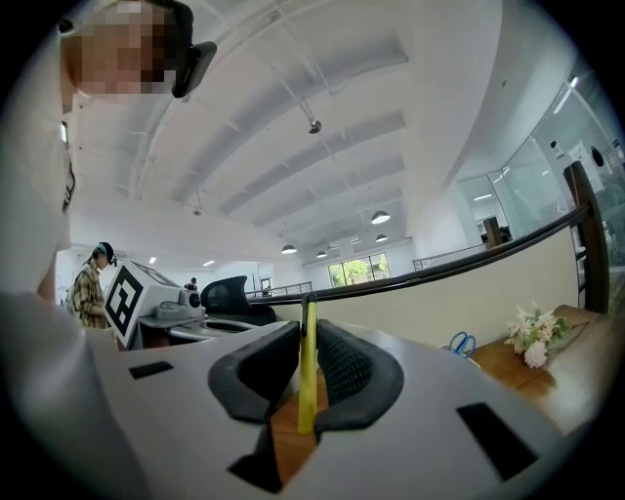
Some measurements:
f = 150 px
[request] Quick one: the point at [248, 270] or the knife @ [308, 376], which is farther out from the camera?
[reply] point at [248, 270]
[request] How much distance separates the camera from the point at [313, 133], in cm? Leave out the unit.
[reply] 168
[request] Which is closer to where the photo was taken from, the point at [434, 272] or the point at [309, 196]?
[reply] point at [434, 272]
[request] Along the viewing direction, how far away is the point at [332, 131], in cm? Leave out the unit.
[reply] 246
[request] Distance from camera: which is greater, the point at [233, 266] or the point at [431, 174]?
[reply] point at [233, 266]
[request] how far the knife @ [308, 376] from the point at [233, 266]
Report lengths in cm. Leave out the unit.
[reply] 619
[request] In the actual world, the point at [313, 133] is how far from the point at [309, 196], in cm? Leave out the unit.
[reply] 259
